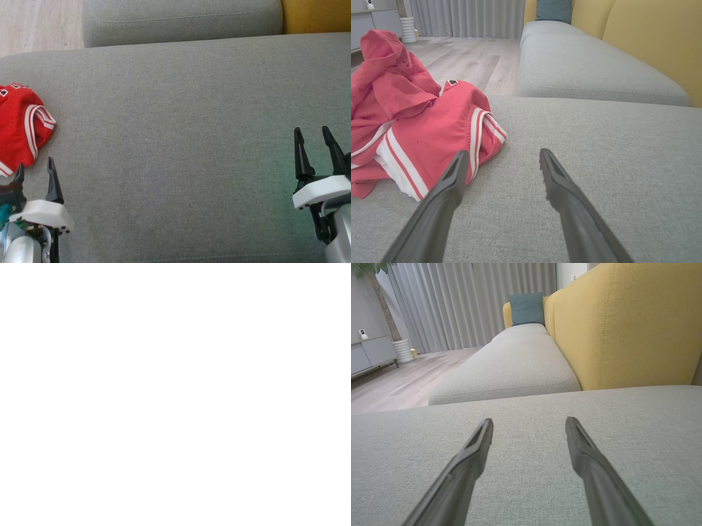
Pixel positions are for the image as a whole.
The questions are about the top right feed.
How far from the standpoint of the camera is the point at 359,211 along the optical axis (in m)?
0.17

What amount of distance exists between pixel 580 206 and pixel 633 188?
180mm

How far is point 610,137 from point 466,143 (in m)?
0.22

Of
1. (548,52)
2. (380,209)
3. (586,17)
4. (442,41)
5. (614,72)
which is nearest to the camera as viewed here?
(380,209)

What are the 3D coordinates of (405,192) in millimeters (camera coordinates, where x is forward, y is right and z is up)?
(175, -131, -67)

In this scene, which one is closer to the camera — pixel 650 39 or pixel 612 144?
pixel 612 144

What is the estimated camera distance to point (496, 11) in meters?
3.19

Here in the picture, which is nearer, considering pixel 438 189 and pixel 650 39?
pixel 438 189

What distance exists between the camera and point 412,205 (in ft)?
0.57

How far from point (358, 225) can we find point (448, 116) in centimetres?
14.8

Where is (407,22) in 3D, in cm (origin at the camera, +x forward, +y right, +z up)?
(254.2, -181.4, 168.7)

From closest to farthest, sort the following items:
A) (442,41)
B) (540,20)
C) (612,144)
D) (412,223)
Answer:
(412,223), (612,144), (540,20), (442,41)

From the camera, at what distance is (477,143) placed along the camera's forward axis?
20.1 centimetres

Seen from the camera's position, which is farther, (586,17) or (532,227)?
(586,17)

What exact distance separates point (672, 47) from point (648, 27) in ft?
0.77

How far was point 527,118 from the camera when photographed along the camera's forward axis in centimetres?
32.8

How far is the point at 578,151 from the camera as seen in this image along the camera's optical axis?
25.9cm

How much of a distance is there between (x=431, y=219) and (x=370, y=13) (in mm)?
2818

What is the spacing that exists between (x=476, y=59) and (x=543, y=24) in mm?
828

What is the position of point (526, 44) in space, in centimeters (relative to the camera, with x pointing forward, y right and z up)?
(119.3, -0.6, 56.8)

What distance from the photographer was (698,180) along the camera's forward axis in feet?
0.75

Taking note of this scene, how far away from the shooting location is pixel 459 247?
14.9cm

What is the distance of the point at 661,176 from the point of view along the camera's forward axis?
0.23 metres
